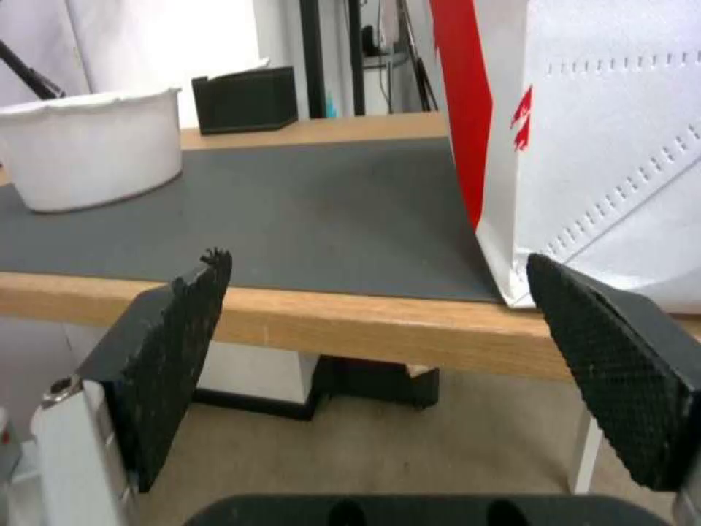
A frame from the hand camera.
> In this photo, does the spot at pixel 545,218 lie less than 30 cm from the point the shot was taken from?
Yes
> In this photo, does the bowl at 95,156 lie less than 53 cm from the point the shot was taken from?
Yes
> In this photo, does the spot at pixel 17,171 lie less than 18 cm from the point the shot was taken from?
No
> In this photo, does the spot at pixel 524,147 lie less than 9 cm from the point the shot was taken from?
No
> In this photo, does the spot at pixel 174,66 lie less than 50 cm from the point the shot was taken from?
No
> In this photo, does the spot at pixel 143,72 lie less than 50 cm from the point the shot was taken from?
No
